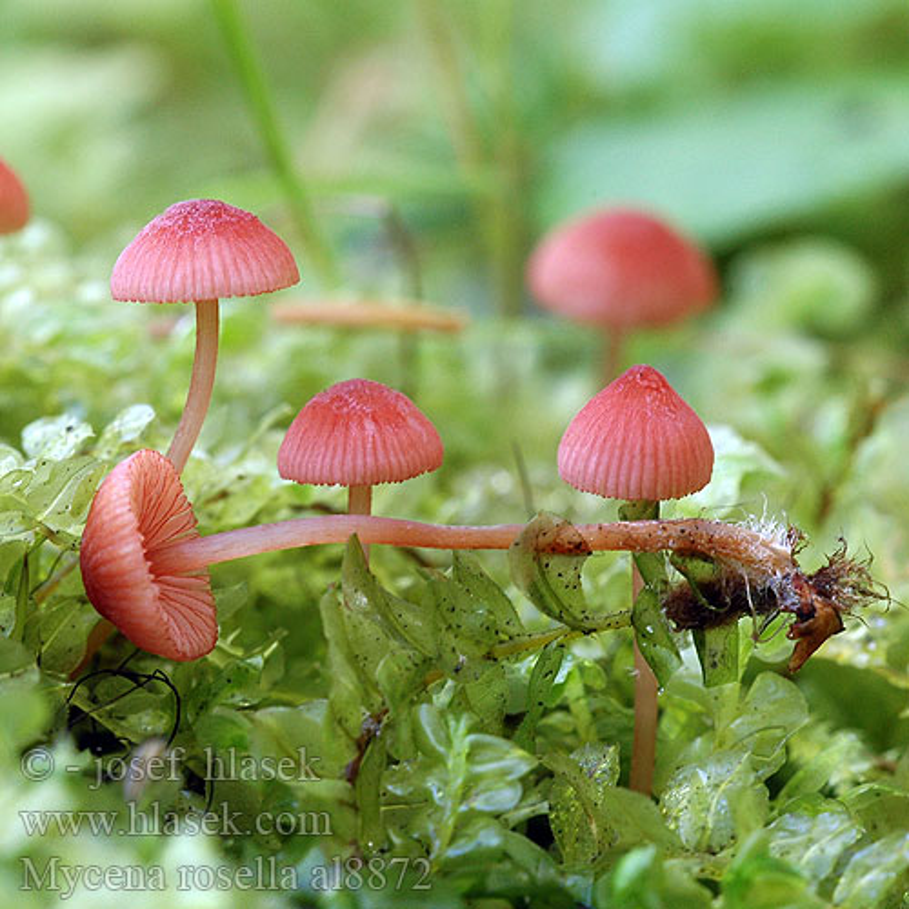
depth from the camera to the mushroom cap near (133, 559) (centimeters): 11.8
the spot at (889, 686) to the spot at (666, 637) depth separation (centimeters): 2.9
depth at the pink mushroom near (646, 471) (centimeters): 12.1
